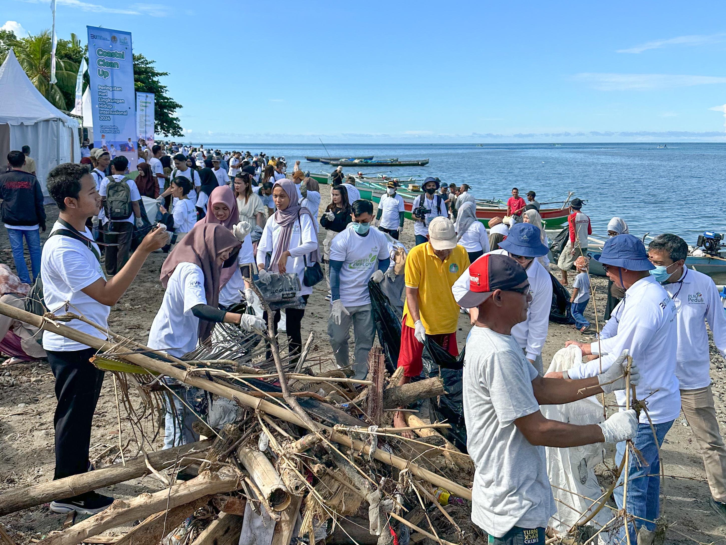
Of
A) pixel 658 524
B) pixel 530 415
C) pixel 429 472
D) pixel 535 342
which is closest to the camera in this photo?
pixel 530 415

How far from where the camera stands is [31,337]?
197 inches

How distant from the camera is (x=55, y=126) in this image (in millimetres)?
13500

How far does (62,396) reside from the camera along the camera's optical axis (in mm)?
3037

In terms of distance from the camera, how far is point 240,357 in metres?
2.94

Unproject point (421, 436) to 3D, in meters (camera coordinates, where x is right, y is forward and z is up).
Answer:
(0.39, 3.52, -1.10)

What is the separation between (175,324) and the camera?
10.4 ft

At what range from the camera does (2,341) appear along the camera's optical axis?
17.3 feet

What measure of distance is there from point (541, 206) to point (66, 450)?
105 feet

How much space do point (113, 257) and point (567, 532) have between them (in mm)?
7780

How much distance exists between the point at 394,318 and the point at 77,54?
1653 inches

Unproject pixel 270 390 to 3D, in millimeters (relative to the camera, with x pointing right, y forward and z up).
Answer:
(-484, 2723, -613)

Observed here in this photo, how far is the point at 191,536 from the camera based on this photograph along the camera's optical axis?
2660 millimetres

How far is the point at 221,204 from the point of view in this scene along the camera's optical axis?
4422 mm

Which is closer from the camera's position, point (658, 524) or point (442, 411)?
point (658, 524)

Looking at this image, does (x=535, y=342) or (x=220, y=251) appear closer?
(x=220, y=251)

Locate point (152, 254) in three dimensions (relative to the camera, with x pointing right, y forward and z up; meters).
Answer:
(-4.17, 10.38, 0.35)

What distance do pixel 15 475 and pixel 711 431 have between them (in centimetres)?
473

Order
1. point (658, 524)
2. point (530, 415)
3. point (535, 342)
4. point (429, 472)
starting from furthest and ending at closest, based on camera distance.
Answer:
point (535, 342), point (658, 524), point (429, 472), point (530, 415)

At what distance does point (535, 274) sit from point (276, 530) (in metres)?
2.58

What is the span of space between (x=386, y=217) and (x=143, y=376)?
8907mm

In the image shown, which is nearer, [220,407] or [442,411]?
[220,407]

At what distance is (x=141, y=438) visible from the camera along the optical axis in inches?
168
